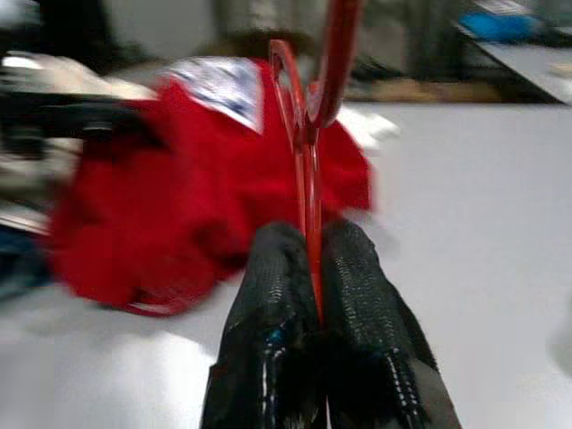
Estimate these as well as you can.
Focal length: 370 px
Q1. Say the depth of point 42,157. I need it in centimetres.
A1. 29.4 cm

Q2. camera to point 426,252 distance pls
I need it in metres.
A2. 0.325 m

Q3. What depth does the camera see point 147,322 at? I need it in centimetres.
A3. 27.4 cm

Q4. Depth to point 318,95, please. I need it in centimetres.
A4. 6.5 cm

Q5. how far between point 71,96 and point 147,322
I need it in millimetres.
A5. 175 mm

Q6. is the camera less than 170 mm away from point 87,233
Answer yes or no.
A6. no

